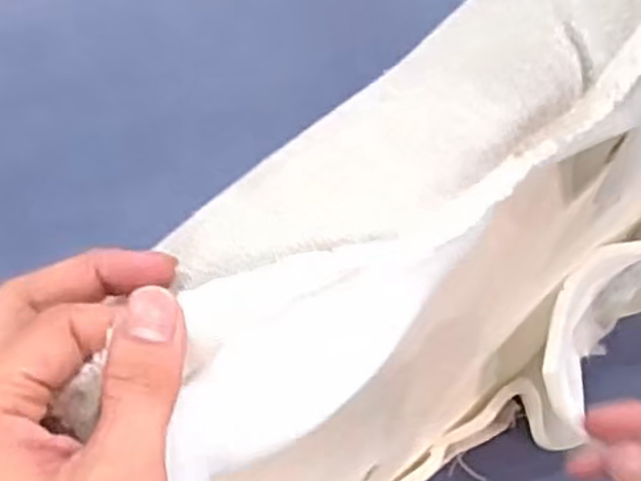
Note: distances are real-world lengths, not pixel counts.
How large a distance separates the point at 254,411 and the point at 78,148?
2.342 feet

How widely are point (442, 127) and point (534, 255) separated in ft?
0.651

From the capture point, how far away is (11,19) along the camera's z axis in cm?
105.0

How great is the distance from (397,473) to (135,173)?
46.4 cm

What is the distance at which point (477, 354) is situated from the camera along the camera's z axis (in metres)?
0.553

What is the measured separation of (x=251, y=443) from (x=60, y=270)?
8.4 centimetres

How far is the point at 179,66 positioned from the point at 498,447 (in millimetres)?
571

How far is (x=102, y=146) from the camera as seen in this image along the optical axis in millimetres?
948

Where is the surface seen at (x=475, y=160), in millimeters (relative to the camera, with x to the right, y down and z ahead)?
(58, -29, 326)

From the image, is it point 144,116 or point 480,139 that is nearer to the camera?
point 480,139

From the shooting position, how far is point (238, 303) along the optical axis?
276mm

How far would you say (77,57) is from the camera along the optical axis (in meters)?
1.015

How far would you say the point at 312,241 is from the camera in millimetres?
301

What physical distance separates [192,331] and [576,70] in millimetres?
185

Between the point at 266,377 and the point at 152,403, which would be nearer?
the point at 152,403

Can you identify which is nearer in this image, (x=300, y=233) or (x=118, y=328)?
(x=118, y=328)

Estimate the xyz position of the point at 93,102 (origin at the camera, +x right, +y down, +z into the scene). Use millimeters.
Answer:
(-241, -144, 979)

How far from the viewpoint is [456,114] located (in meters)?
0.326

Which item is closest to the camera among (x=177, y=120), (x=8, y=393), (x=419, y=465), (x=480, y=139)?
(x=8, y=393)

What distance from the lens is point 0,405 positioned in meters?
0.244

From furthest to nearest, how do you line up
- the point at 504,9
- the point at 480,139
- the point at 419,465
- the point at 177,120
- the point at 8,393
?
the point at 177,120, the point at 419,465, the point at 504,9, the point at 480,139, the point at 8,393

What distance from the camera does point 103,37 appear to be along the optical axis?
1030mm

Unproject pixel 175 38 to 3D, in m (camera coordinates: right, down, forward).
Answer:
(-0.159, -0.221, 1.019)
